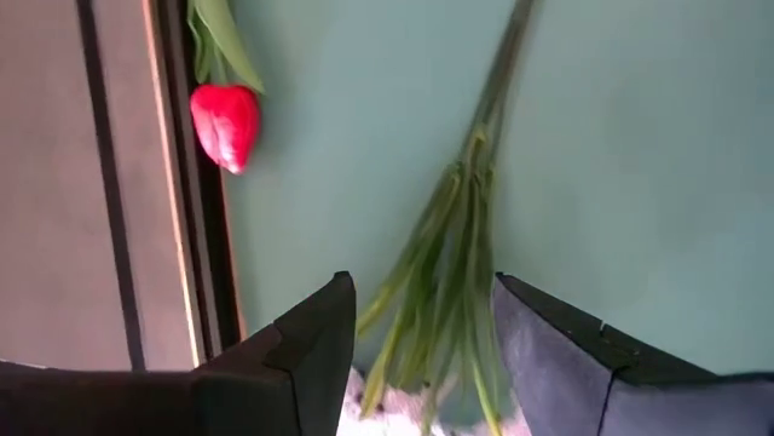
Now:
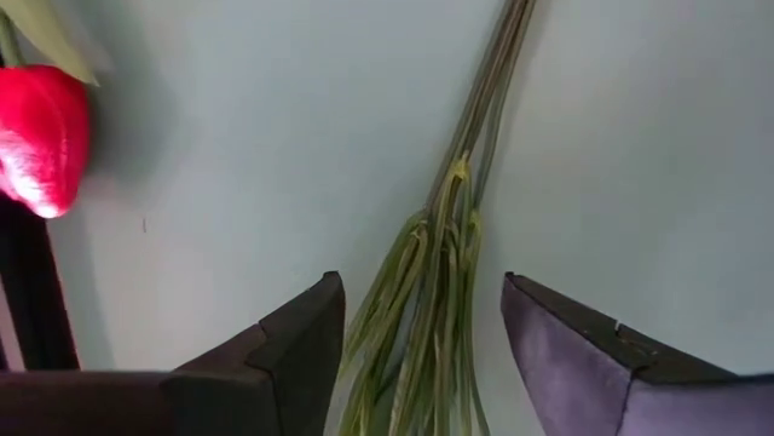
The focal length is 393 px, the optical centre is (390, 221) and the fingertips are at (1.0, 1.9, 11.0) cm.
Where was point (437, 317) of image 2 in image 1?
[466, 232]
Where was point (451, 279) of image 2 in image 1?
[476, 207]
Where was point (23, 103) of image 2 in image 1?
[235, 106]
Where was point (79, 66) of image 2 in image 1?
[257, 82]
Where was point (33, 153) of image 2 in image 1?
[235, 131]
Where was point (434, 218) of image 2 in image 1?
[464, 165]
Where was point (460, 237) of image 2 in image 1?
[481, 180]
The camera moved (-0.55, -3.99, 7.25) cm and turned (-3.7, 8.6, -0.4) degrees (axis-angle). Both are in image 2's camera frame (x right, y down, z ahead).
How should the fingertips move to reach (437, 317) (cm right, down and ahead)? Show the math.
Same point in image 1: (466, 232)
Lens distortion: small
With the camera's turn undone = (466, 232) rotated by (3.7, -8.6, 0.4) degrees = (406, 207)
Disparity in y = 207 - 317 = -110 px
Pixels from centre = 207 - 221 = -14 px
Depth = (focal length * move down - pixels from centre * move ahead) / disparity = (393 * (-3.99) - (-14) * 7.25) / (-110) = (-1568.07 - (-101.5)) / (-110) = -1466.57 / (-110) = 13.3 cm
Right of the camera = (x - centre x) * depth / focal length = (437 - 390) * 13.3 / 393 = 1.6 cm
Down from the camera = (y - centre y) * depth / focal length = (317 - 221) * 13.3 / 393 = 3.2 cm
Offset = (right, down, depth) - fingertips = (1.6, 3.2, 13.3) - (1.0, 1.9, 11.0) = (0.6, 1.3, 2.3) cm
Between the fingers? no
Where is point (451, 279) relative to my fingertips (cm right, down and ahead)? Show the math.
Same point in image 1: (476, 207)
Lens distortion: small
With the camera's turn undone = (476, 207) rotated by (3.7, -8.6, 0.4) degrees = (416, 182)
Disparity in y = 182 - 279 = -97 px
Pixels from centre = 182 - 221 = -39 px
Depth = (focal length * move down - pixels from centre * move ahead) / disparity = (393 * (-3.99) - (-39) * 7.25) / (-97) = (-1568.07 - (-282.75)) / (-97) = -1285.32 / (-97) = 13.3 cm
Right of the camera = (x - centre x) * depth / focal length = (451 - 390) * 13.3 / 393 = 2.1 cm
Down from the camera = (y - centre y) * depth / focal length = (279 - 221) * 13.3 / 393 = 2.0 cm
Offset = (right, down, depth) - fingertips = (2.1, 2.0, 13.3) - (1.0, 1.9, 11.0) = (1.1, 0.1, 2.3) cm
Between the fingers? no
